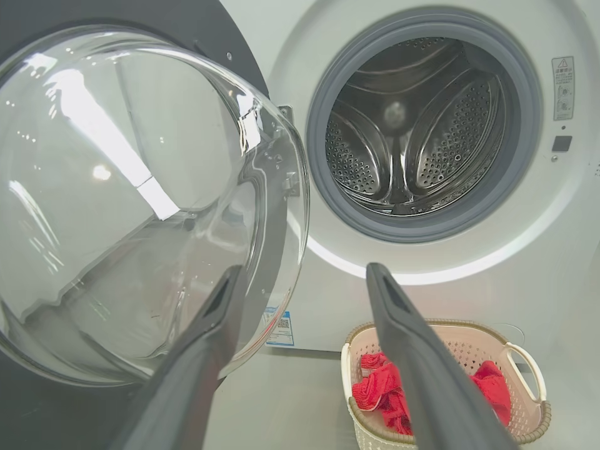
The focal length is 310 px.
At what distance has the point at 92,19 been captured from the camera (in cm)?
17.0

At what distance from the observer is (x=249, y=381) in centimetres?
58.3

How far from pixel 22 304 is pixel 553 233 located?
22.31 inches

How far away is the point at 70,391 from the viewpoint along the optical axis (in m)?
0.20

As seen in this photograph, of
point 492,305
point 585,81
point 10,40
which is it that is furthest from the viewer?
point 492,305

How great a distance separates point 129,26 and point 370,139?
0.61 m

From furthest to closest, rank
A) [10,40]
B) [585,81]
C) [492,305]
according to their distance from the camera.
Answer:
[492,305] > [585,81] > [10,40]

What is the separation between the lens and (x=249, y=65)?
32.0 cm

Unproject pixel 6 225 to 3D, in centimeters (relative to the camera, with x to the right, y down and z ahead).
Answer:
(-14.8, 0.1, 15.0)

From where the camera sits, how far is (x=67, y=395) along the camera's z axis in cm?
19.7

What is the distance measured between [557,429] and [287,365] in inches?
18.06

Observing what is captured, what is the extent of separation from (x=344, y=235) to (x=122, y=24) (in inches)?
15.45

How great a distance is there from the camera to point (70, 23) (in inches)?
6.31

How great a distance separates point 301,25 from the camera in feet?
1.18

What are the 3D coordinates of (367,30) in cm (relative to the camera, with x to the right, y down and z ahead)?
(8.3, -23.6, 36.2)

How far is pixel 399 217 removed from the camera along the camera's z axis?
19.50 inches

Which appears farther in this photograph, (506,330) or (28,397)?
(506,330)

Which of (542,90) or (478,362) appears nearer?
(542,90)

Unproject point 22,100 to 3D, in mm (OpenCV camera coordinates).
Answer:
(-138, -62, 146)

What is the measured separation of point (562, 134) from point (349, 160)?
0.43 m

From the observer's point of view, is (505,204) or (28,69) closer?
(28,69)

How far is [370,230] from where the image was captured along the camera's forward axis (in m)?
0.49

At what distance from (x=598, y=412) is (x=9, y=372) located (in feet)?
2.52
